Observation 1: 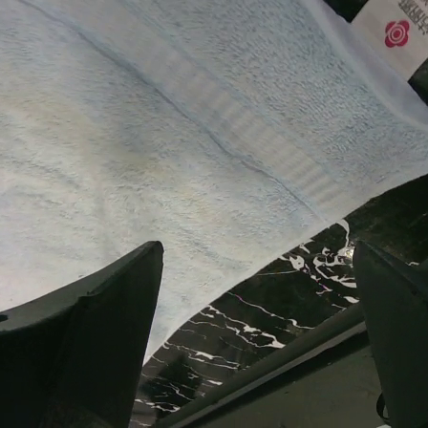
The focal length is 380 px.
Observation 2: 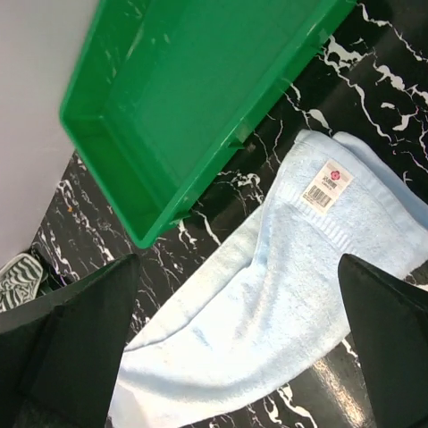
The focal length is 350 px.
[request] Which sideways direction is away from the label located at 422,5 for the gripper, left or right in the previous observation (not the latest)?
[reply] left
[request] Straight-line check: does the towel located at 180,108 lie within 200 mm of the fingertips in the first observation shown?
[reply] yes
